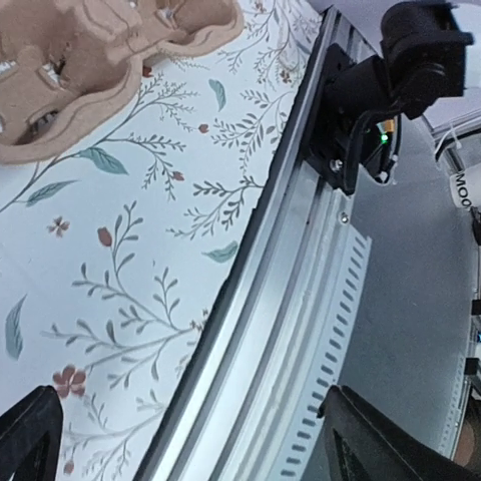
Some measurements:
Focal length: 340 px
[request] In the end effector's frame, what is the left/right and up/down move toward the brown pulp cup carrier (m)? No need to be exact.
[reply] The move is 0.11 metres left and 0.11 metres up.
[request] how far till the fingertips are even with the brown pulp cup carrier
In m, please. No need to be exact.
[reply] 0.13 metres.
